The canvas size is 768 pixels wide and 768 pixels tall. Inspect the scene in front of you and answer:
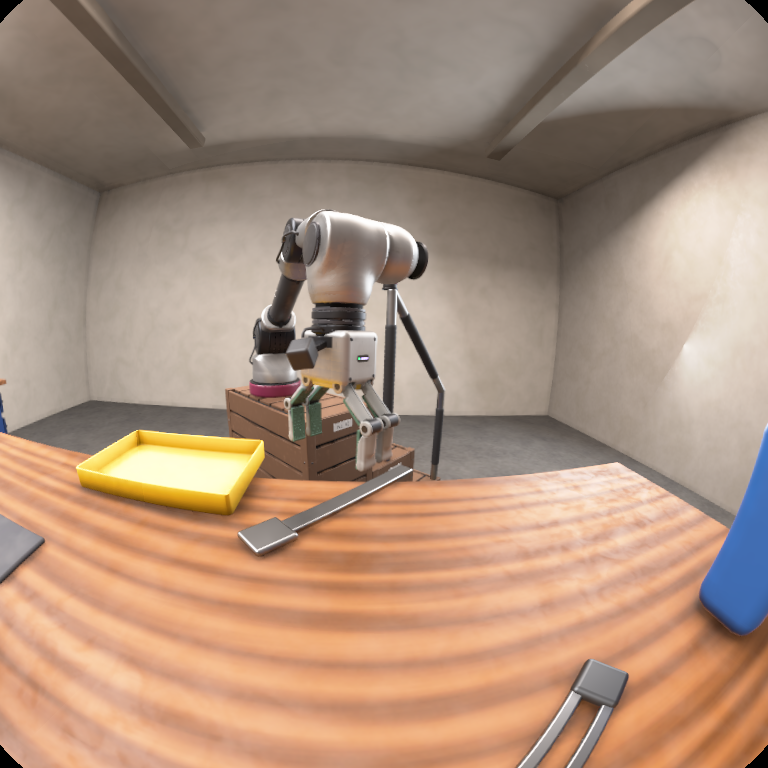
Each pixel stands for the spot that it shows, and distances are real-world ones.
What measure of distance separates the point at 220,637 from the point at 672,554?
517mm

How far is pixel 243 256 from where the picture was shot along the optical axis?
11.183ft

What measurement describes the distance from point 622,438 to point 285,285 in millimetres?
3563

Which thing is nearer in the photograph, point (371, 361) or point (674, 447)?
point (371, 361)

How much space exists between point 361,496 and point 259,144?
13.110ft

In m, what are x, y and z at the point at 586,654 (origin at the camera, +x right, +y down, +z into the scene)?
(0.171, 0.229, 0.159)

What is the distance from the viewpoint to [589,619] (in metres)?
0.197

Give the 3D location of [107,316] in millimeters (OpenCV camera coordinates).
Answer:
(-3962, -967, 3265)

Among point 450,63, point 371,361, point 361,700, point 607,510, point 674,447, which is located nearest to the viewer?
point 361,700

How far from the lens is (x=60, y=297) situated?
2585mm

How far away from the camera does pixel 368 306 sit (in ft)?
12.148

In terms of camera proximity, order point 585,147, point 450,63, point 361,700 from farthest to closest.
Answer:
point 585,147 → point 450,63 → point 361,700

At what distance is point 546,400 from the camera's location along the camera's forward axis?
13.820 feet

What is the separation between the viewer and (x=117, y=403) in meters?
3.448

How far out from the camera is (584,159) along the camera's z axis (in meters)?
2.433

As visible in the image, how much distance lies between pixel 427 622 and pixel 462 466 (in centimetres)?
242.9

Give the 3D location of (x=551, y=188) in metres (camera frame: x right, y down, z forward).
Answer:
(2.307, -2.693, 3.375)

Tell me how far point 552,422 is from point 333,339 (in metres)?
4.286

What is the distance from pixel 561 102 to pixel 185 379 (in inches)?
195.84

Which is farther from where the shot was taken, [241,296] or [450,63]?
[241,296]

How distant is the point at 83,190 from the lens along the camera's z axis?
2462 millimetres

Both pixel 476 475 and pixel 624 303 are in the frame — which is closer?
pixel 476 475

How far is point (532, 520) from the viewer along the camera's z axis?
0.381 meters
